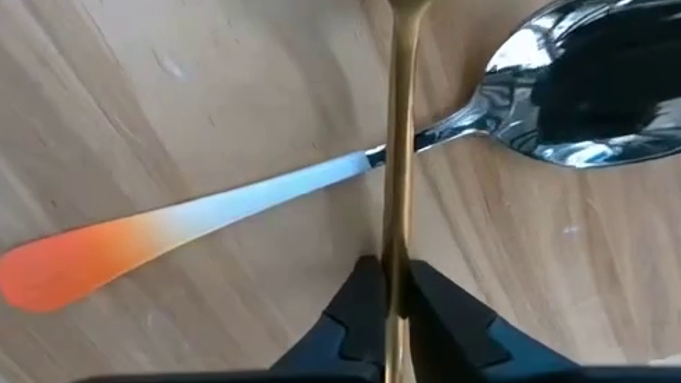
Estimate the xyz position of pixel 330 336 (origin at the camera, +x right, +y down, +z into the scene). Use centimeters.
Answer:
(-0.1, 2.1, 6.5)

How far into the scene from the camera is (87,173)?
0.108m

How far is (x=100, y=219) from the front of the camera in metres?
0.112

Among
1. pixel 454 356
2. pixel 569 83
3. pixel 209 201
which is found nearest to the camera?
pixel 454 356

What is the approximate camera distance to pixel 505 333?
6.6cm

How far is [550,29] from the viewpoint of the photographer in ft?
0.276

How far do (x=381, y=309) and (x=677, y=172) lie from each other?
0.079m

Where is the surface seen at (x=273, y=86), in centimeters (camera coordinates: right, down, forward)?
(-1.4, -2.3, 9.8)

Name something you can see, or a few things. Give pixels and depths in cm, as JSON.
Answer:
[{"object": "gold spoon", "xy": [395, 115], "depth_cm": 9.3}, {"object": "orange handle", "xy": [161, 232], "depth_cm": 11.1}]

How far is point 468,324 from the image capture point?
69 millimetres

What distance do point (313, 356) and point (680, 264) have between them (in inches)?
3.97

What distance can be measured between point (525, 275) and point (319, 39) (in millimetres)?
76

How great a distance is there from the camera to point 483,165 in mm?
102

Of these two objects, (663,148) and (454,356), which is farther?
(663,148)

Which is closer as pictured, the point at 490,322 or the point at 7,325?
the point at 490,322

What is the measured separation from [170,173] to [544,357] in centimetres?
8.7

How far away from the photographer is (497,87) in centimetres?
8.9

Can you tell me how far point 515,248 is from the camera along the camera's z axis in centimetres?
10.8
